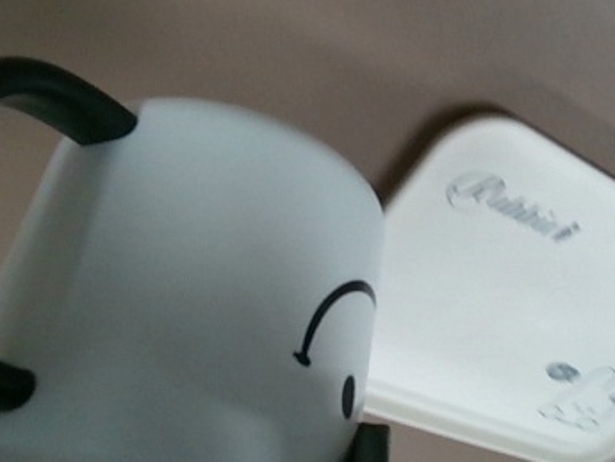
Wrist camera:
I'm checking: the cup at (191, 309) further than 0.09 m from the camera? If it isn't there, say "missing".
yes
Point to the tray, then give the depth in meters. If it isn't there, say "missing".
(557, 309), 0.433 m
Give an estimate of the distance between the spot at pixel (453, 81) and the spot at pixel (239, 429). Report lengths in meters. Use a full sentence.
From the spot at pixel (453, 81) to the spot at pixel (239, 429) it is 0.253 m.
